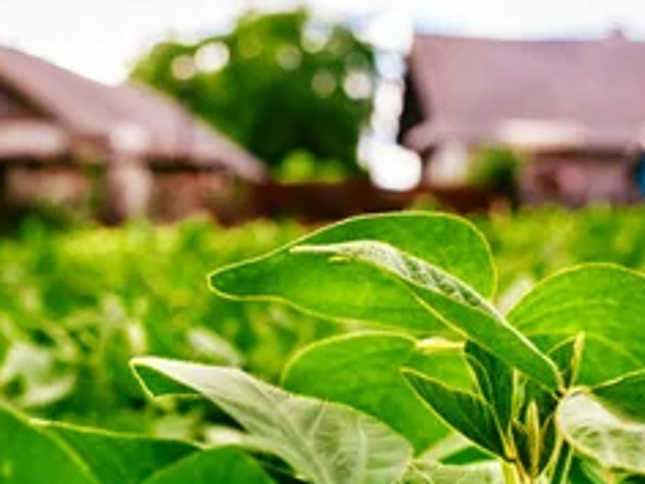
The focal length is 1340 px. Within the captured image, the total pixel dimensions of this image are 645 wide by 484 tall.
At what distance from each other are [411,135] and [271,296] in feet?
179

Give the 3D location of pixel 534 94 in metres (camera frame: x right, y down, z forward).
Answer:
(7.45, -5.21, 49.83)

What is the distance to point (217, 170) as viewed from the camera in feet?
154

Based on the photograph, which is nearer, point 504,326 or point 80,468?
point 80,468

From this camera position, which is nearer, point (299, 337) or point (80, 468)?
point (80, 468)

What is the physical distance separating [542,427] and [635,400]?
0.22ft

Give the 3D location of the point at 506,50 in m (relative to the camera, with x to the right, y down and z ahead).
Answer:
(6.76, -7.07, 51.98)

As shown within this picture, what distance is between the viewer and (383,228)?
59 cm

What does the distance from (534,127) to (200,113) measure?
929 inches

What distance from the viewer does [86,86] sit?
44.3 m

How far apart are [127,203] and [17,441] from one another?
1637 inches

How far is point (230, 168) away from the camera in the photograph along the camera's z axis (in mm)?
47108

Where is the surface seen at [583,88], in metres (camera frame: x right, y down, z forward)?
(9.38, -5.50, 51.06)

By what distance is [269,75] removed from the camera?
66745 mm

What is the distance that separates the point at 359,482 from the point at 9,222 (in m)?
24.7

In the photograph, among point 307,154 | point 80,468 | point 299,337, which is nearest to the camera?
point 80,468

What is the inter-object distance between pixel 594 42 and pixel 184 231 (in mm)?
48740

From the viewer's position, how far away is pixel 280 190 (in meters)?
32.0

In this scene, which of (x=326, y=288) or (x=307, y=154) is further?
(x=307, y=154)

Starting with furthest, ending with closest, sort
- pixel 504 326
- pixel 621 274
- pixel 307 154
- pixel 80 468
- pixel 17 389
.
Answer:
pixel 307 154
pixel 17 389
pixel 621 274
pixel 504 326
pixel 80 468

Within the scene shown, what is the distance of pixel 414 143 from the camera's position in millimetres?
53186

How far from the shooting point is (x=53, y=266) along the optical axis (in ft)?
15.7

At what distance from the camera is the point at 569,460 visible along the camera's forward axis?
0.57 meters
